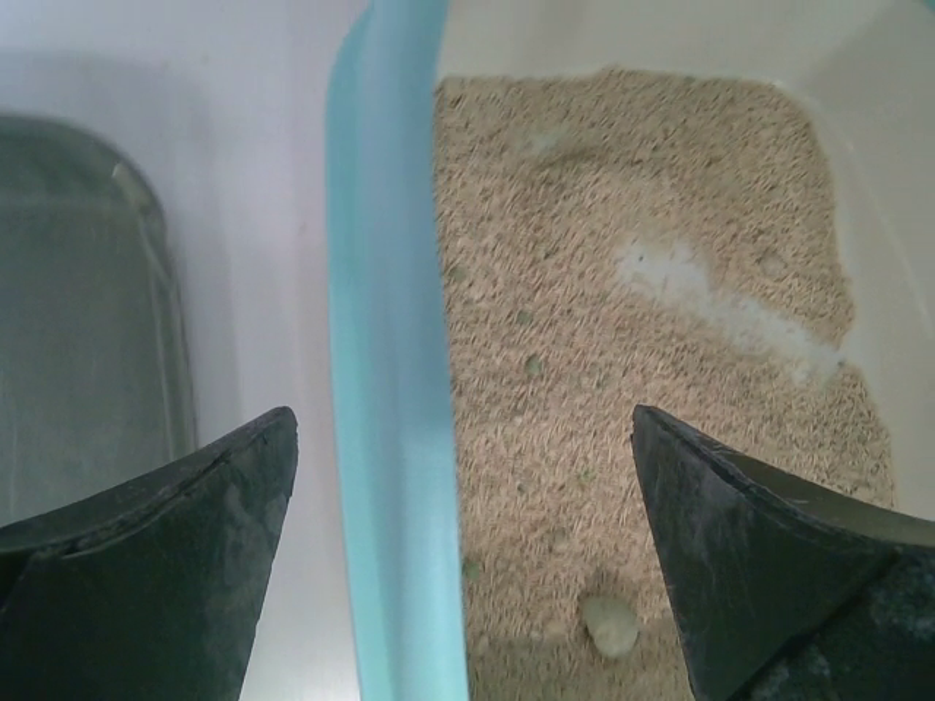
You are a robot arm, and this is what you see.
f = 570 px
Operator: Measure the sideways offset of the sand from the jaws. Give it in cm.
Robot: 10.4 cm right
Operator: What is the forward (approach-axis) distance from the jaw tips to the sand (cm)?
Robot: 20.1 cm
